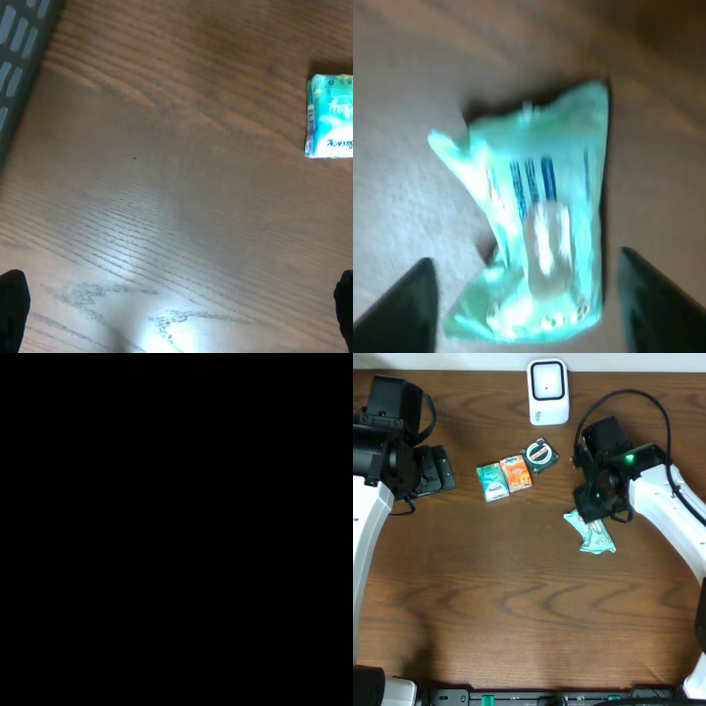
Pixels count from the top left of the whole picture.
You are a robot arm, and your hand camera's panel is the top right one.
How far is the packet @ <532, 211> from my fingertips? In mm, please.
47mm
